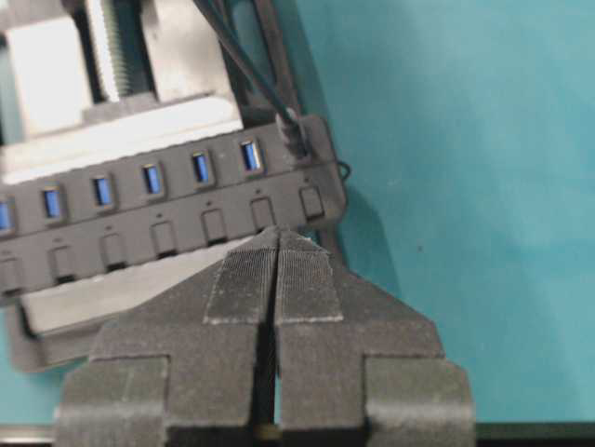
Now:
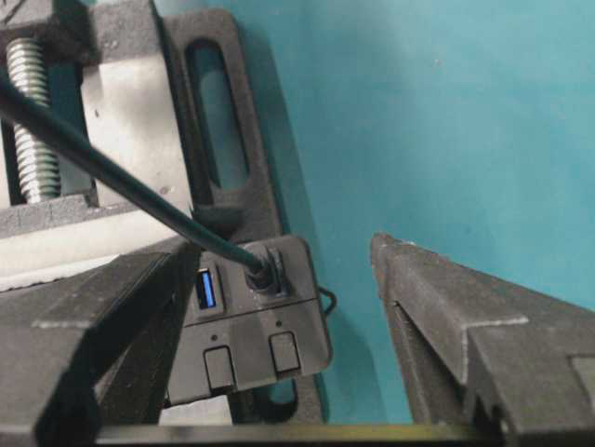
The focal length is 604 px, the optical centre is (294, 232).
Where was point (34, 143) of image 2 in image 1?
[111, 58]
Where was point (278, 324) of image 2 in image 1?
[306, 180]
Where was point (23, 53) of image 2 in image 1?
out of view
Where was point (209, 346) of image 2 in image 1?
[254, 198]
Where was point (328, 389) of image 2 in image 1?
[348, 251]
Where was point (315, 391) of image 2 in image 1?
[337, 248]
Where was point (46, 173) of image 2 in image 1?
[121, 80]
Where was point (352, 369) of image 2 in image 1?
[366, 234]
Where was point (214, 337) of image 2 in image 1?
[258, 191]
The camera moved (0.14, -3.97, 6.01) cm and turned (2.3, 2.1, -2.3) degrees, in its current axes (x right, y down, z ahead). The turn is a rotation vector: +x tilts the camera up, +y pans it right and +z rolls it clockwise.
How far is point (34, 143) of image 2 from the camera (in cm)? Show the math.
In image 1: (111, 58)
Lens distortion: small
With the camera's turn undone = (111, 58) rotated by (-2.3, -2.1, 2.3) degrees = (95, 75)
Parallax in y = 75 - 143 = -68 px
Pixels from centre = 75 - 232 = -157 px
Depth = (focal length * move down - pixels from centre * move ahead) / parallax = (604 * (-3.97) - (-157) * 6.01) / (-68) = (-2397.88 - (-943.57)) / (-68) = -1454.31 / (-68) = 21.4 cm
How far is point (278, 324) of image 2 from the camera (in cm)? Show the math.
In image 1: (306, 180)
Lens distortion: small
With the camera's turn undone = (306, 180) rotated by (-2.3, -2.1, 2.3) degrees = (285, 204)
Parallax in y = 204 - 324 = -120 px
Pixels from centre = 204 - 232 = -28 px
Depth = (focal length * move down - pixels from centre * move ahead) / parallax = (604 * (-3.97) - (-28) * 6.01) / (-120) = (-2397.88 - (-168.28)) / (-120) = -2229.6 / (-120) = 18.6 cm
